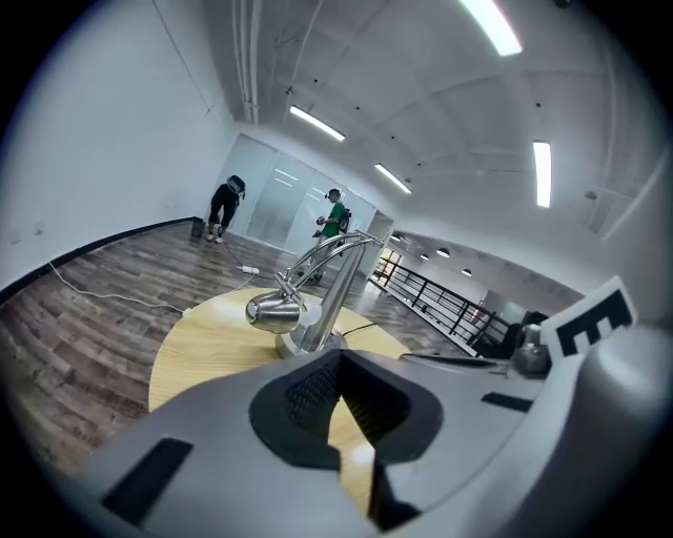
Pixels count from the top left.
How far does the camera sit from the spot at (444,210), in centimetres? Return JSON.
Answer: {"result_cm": 409}
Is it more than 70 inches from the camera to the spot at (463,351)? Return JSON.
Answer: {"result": true}
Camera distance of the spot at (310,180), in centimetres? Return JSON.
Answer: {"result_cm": 412}
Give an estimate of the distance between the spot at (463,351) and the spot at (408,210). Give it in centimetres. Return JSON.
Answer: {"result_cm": 470}
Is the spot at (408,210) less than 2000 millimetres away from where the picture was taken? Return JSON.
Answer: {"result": false}
